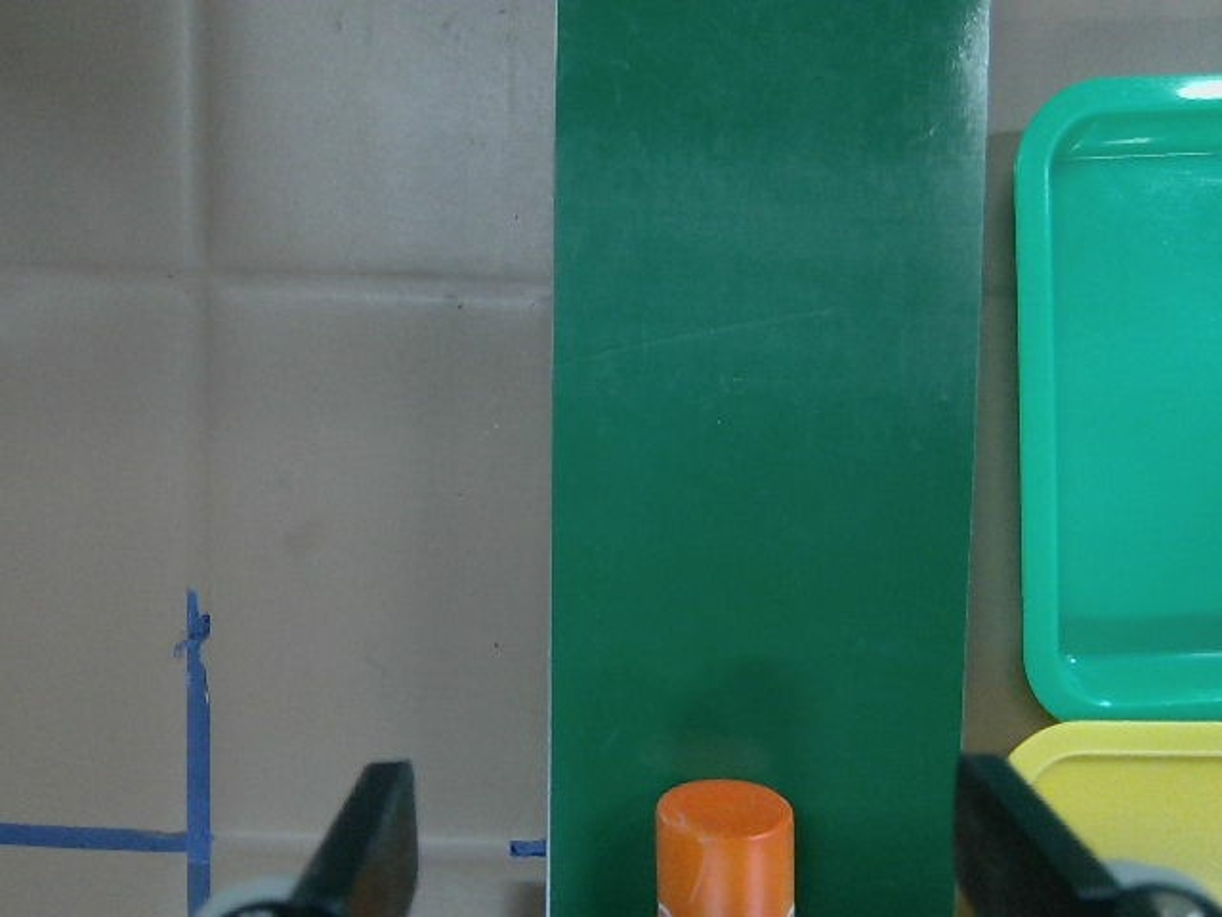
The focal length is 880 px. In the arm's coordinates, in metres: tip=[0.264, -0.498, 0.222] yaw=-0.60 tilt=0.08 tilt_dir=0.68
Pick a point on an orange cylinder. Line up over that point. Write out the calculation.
Orange cylinder: at (724, 851)
Going straight down, the gripper lands at: (642, 616)
Error right in the picture ≈ 0.024 m
Error up in the picture ≈ -0.066 m
Picture right, in the arm's axes = (cos(yaw), sin(yaw)) = (cos(-0.60), sin(-0.60)) = (0.825, -0.565)
Picture up, in the arm's axes = (-sin(yaw), cos(yaw)) = (0.565, 0.825)
Move = error right × picture right + error up × picture up = 0.024 × (0.825, -0.565) + (-0.066) × (0.565, 0.825) = (-0.017, -0.068) m
Target = tip + move = (0.264, -0.498) + (-0.017, -0.068) = (0.247, -0.566) m
Distance to move = √((-0.017)² + (-0.068)²) = 0.070 m
Lined up before the move (within 0.02 m)? 0.070 ≥ 0.02, so no
